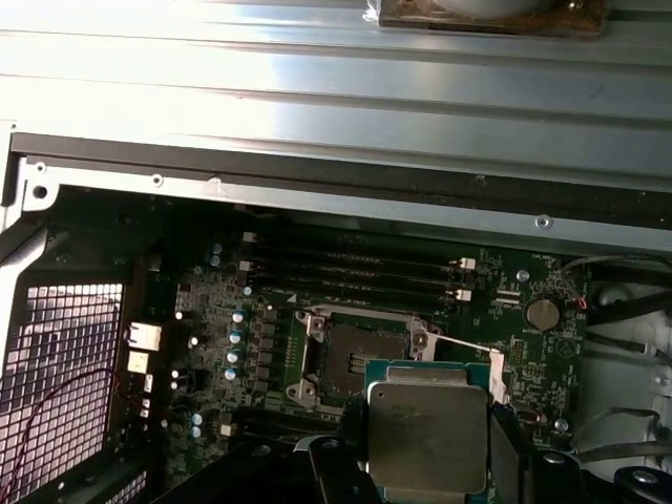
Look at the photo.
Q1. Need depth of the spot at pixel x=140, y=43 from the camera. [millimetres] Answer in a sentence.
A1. The spot at pixel x=140, y=43 has a depth from the camera of 345 millimetres.

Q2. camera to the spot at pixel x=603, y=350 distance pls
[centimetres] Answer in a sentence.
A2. The distance from the camera to the spot at pixel x=603, y=350 is 28.2 centimetres.

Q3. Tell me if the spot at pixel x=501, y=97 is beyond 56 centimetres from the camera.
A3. no

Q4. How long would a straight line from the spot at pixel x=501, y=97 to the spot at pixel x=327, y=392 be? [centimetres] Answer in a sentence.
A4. A string stretched from the spot at pixel x=501, y=97 to the spot at pixel x=327, y=392 would measure 24.4 centimetres.

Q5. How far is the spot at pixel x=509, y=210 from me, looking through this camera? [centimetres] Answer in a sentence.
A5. From where the picture was taken, the spot at pixel x=509, y=210 is about 13.7 centimetres away.

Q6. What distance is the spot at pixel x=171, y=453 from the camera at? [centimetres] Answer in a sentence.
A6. In camera coordinates, the spot at pixel x=171, y=453 has a depth of 30.3 centimetres.

